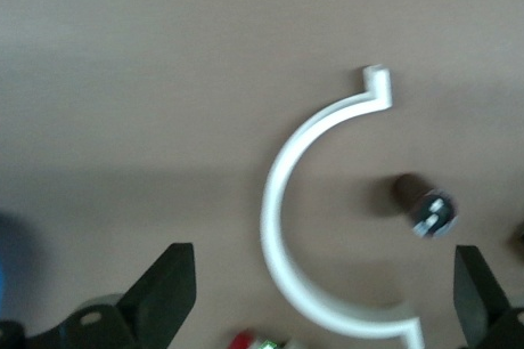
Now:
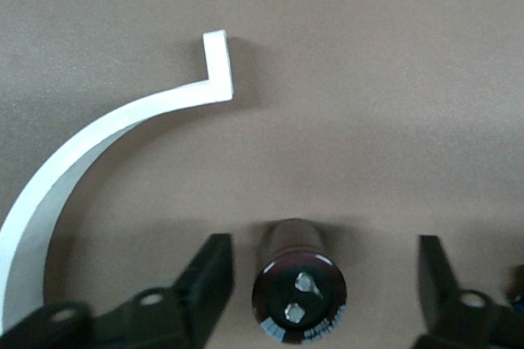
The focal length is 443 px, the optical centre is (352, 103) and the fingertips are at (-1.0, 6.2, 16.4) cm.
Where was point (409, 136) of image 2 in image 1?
[477, 124]
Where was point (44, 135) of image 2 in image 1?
[280, 129]
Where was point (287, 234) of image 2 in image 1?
[416, 181]
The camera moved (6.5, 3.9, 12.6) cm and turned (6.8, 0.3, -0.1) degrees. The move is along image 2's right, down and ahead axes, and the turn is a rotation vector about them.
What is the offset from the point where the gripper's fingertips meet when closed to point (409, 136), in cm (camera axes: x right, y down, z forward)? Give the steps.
In image 1: (477, 124)
Lens distortion: small
Corrected for the turn = (477, 124) rotated by (-6.8, -0.3, 0.1) degrees = (476, 177)
Shift in x = 476 − 409 = 67 px
Pixels from centre = 476 − 352 = 124 px
Depth = (focal length × move right − pixels from centre × move ahead) / shift = (443 × 6.5 − 124 × 12.6) / 67 = (2879.5 − 1562.4) / 67 = 1317.1 / 67 = 19.7 cm
Right of the camera = (x − centre x) × depth / focal length = (409 − 352) × 19.7 / 443 = 2.5 cm
Down from the camera = (y − centre y) × depth / focal length = (136 − 103) × 19.7 / 443 = 1.5 cm
Offset = (right, down, depth) − fingertips = (2.5, 1.5, 19.7) − (-1.0, 6.2, 16.4) = (3.5, -4.7, 3.3) cm
Between the fingers? no
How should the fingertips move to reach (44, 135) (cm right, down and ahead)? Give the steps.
In image 1: (280, 129)
Lens distortion: small
Corrected for the turn = (280, 129) rotated by (-6.8, -0.3, 0.1) degrees = (276, 182)
Shift in x = 276 − 44 = 232 px
Pixels from centre = 276 − 352 = -76 px
Depth = (focal length × move right − pixels from centre × move ahead) / shift = (443 × 6.5 − (-76) × 12.6) / 232 = (2879.5 − (-957.6)) / 232 = 3837.1 / 232 = 16.5 cm
Right of the camera ≈ -11.6 cm
Down from the camera ≈ 1.2 cm
Offset = (right, down, depth) − fingertips = (-11.6, 1.2, 16.5) − (-1.0, 6.2, 16.4) = (-10.6, -5.0, 0.1) cm
Between the fingers? no
